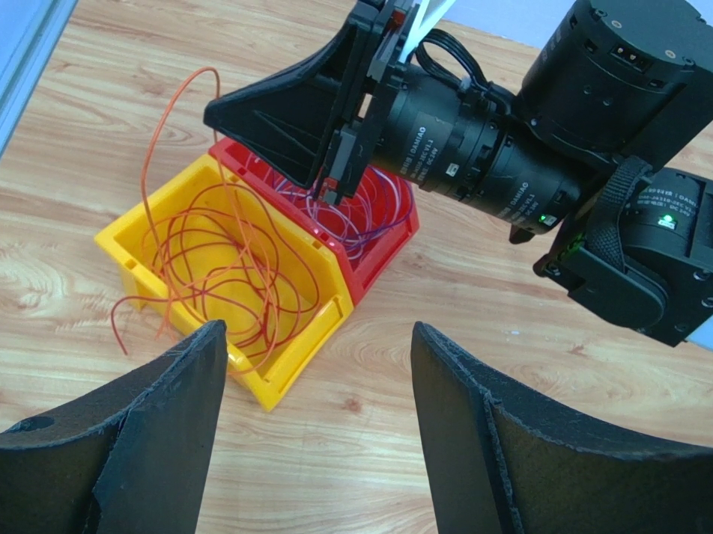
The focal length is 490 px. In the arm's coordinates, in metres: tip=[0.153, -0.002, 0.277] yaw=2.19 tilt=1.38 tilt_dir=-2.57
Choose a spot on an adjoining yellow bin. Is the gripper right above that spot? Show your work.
Adjoining yellow bin: at (123, 240)
Spot straight below the gripper: (234, 456)
Error right in the picture: about -0.104 m
Error up in the picture: about 0.139 m
Picture right, in the arm's axes = (cos(yaw), sin(yaw)) = (cos(2.19), sin(2.19)) = (-0.580, 0.814)
Picture up, in the arm's axes = (-sin(yaw), cos(yaw)) = (-0.814, -0.580)
Move = error right * picture right + error up * picture up = -0.104 * (-0.580, 0.814) + 0.139 * (-0.814, -0.580) = (-0.053, -0.165) m
Goal = tip + move = (0.153, -0.002) + (-0.053, -0.165) = (0.100, -0.167) m
Distance to move = sqrt((-0.053)^2 + (-0.165)^2) = 0.173 m
Lined up (within 0.02 m)? 0.173 >= 0.02, so no
